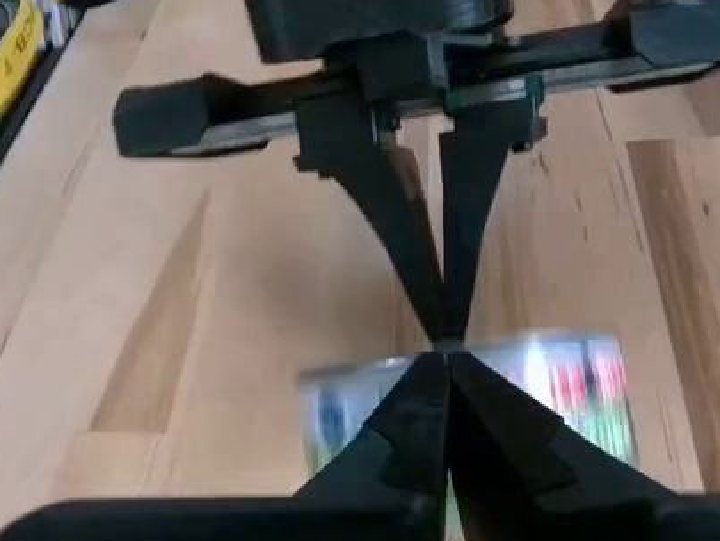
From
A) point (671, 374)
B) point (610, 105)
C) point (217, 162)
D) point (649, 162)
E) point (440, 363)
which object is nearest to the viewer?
point (440, 363)

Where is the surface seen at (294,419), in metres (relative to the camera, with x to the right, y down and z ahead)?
(-0.023, 0.053, 0.206)

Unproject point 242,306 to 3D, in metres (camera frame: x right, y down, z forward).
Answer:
(-0.047, 0.015, 0.236)

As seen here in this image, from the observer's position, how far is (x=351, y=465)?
6.4 cm

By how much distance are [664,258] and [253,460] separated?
169 mm

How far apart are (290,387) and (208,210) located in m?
0.100

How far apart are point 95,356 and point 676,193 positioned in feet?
0.804

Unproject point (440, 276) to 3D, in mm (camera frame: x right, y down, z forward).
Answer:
(26, 2, 182)

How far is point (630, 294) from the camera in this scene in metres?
0.208

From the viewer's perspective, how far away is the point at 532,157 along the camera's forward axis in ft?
0.829

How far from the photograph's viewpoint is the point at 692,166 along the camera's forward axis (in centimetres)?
23.4

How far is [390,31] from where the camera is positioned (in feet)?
0.394

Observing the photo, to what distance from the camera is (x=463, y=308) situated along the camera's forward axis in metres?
0.180

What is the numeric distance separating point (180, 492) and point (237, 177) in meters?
0.144

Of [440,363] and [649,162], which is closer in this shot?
[440,363]

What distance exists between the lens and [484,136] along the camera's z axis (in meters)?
0.157

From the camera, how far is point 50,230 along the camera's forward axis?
0.279 metres

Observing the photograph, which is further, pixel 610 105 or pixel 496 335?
pixel 610 105

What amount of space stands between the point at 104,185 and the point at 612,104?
248mm

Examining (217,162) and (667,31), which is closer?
(667,31)

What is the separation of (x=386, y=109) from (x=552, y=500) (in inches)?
5.09

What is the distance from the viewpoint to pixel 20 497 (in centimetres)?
20.8

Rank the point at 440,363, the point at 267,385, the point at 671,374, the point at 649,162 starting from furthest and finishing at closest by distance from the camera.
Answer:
1. the point at 649,162
2. the point at 267,385
3. the point at 671,374
4. the point at 440,363
